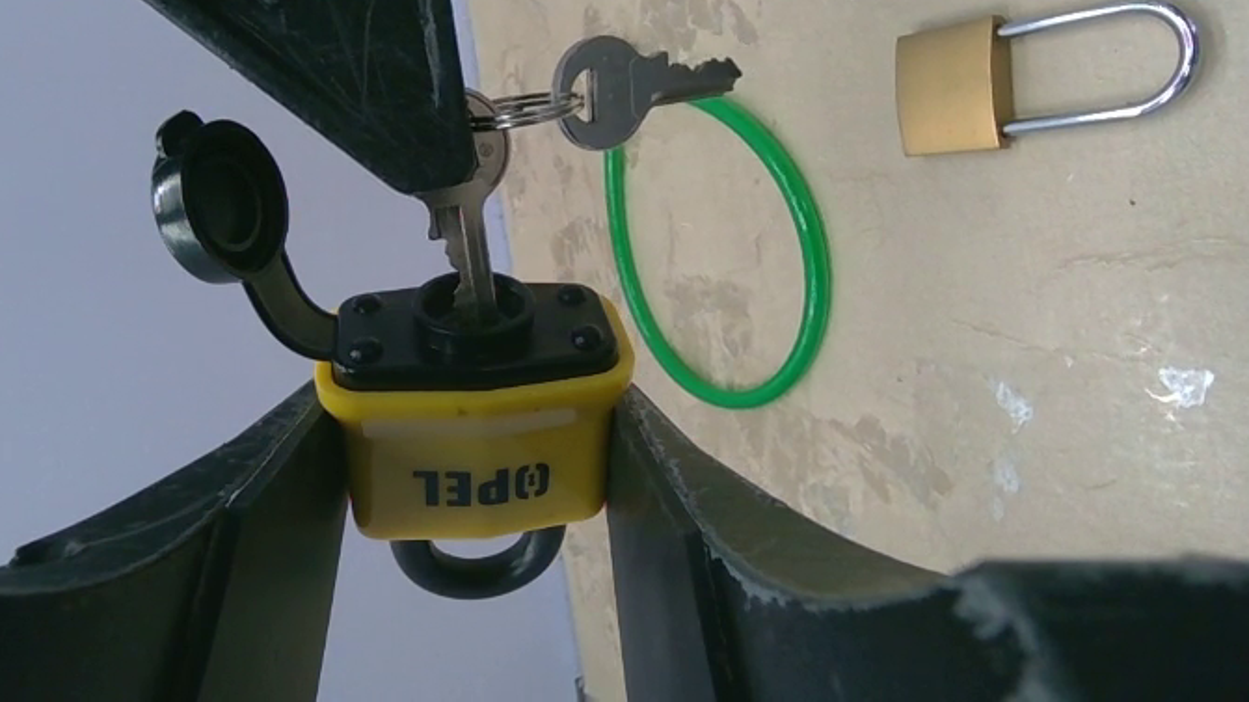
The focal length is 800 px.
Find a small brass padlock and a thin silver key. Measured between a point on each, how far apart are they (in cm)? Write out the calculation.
Small brass padlock: at (952, 60), depth ≈ 34.8 cm
Thin silver key: at (453, 203), depth ≈ 12.4 cm
Difference across the image ≈ 21.4 cm
Depth difference = 34.8 - 12.4 = 22.4 cm
Straight-line distance = sqrt(difference across the image^2 + depth difference^2) = sqrt(21.4^2 + 22.4^2) = 31.0 cm
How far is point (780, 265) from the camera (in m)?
0.473
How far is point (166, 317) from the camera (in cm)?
64.4
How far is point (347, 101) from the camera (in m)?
0.114
